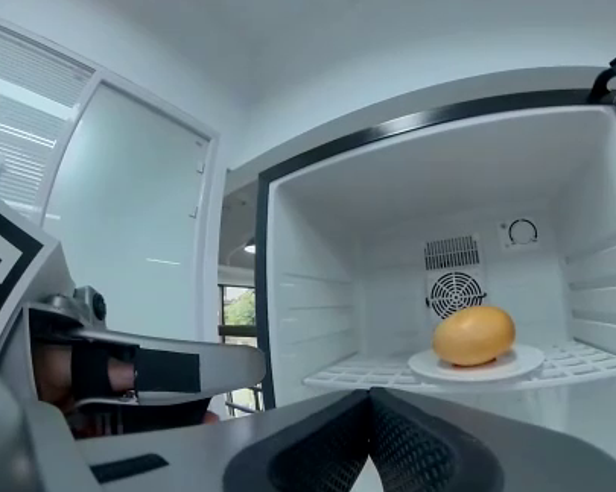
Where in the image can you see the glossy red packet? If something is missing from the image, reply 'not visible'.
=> not visible
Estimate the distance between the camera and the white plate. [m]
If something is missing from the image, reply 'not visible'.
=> 0.155
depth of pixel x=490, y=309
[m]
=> 0.180
